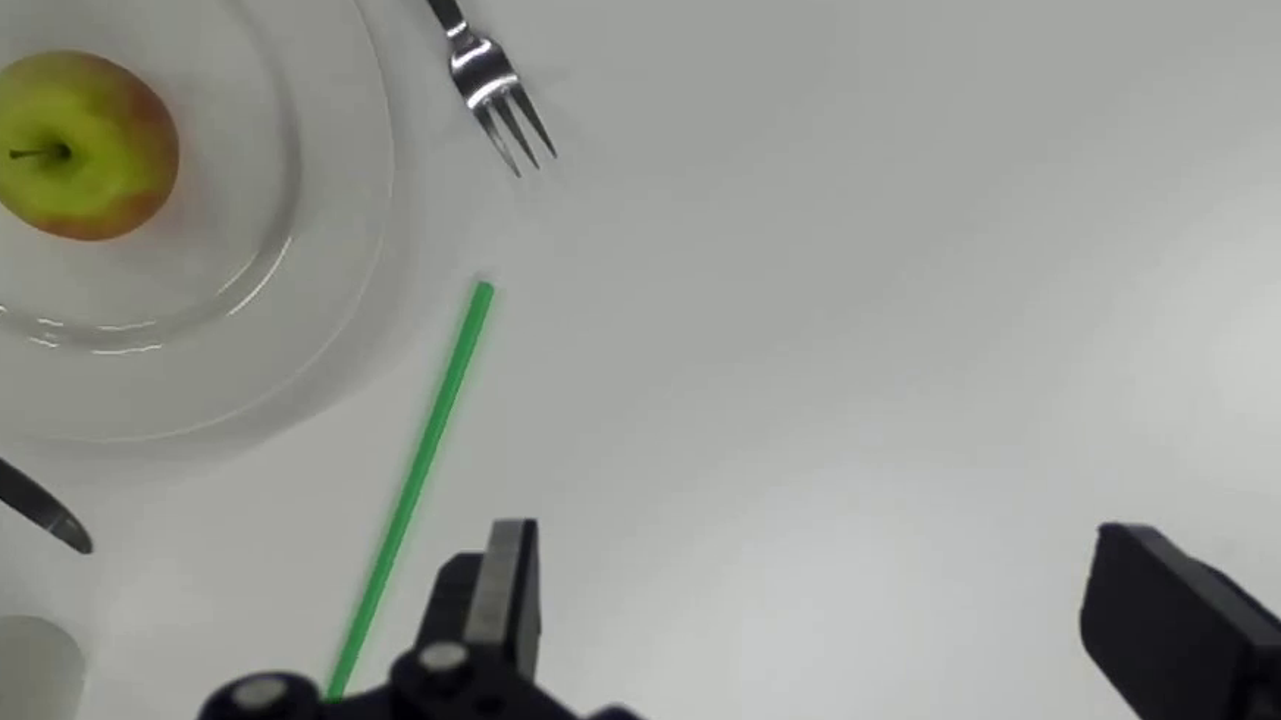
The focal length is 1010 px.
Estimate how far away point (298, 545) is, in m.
0.500
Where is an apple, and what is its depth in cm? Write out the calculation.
Location: (72, 122)
Opposite edges: (35, 225), (116, 63)
Span in the image = √((116 − 35)² + (225 − 63)²) = 181 px
Physical span ≈ 6.5 cm
Distance from the camera = focal length × physical span ÷ span in the image = 1010 × 6.5 ÷ 181 = 36.3 cm
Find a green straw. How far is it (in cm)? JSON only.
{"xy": [484, 288], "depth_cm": 46.6}
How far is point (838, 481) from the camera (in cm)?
53.6
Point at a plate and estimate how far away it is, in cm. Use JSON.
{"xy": [46, 335], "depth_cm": 43.3}
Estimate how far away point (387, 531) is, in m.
0.505
